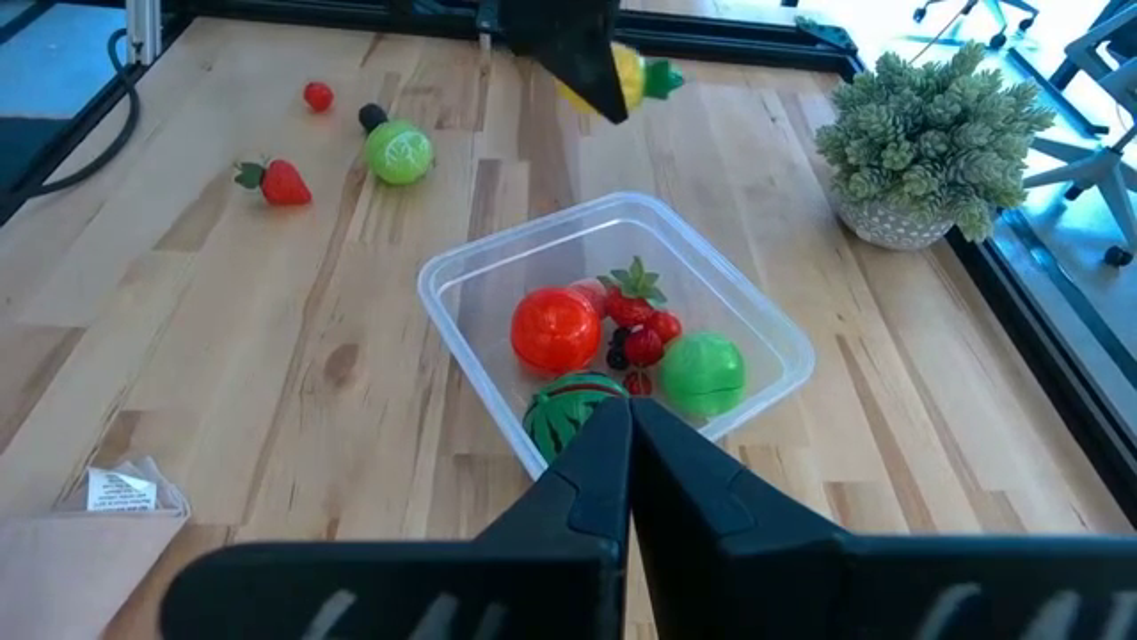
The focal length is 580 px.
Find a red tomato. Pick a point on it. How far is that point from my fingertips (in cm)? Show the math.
Where the fingertips would meet: at (628, 421), depth: about 10.9 cm
Red tomato: at (555, 331), depth: about 35.0 cm
Ahead = object depth - fingertip depth = 35.0 - 10.9 = 24.1 cm
Right of the fingertips: about -2.1 cm
Down from the fingertips: about -1.4 cm
Straight-line distance = sqrt(ahead^2 + right^2 + down^2) = sqrt(24.1^2 + (-2.1)^2 + (-1.4)^2) = 24.2 cm
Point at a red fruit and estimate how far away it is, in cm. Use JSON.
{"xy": [317, 91], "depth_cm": 54.9}
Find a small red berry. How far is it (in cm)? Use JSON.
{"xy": [661, 322], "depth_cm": 37.2}
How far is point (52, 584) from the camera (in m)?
0.248
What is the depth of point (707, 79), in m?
0.701
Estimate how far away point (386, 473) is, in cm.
32.6
